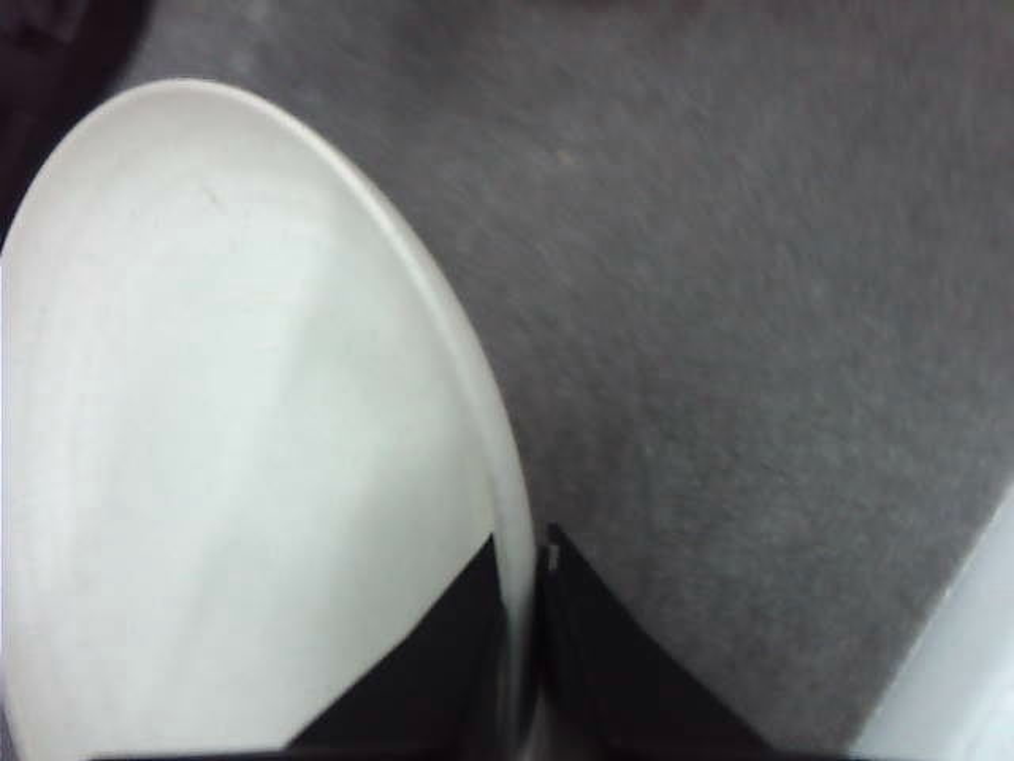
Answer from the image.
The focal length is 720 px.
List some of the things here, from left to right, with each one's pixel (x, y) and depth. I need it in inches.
white plastic object: [255, 432]; 6.7 in
white plastic object: [953, 696]; 6.1 in

